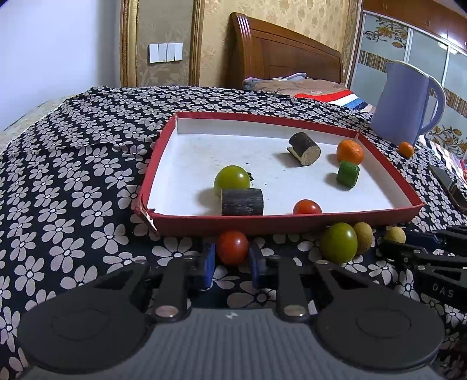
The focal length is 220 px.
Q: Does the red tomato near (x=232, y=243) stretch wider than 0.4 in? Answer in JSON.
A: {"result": true}
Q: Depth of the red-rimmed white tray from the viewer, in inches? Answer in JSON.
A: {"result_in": 8.1}
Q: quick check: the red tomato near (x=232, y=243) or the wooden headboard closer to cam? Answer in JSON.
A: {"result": "red tomato"}
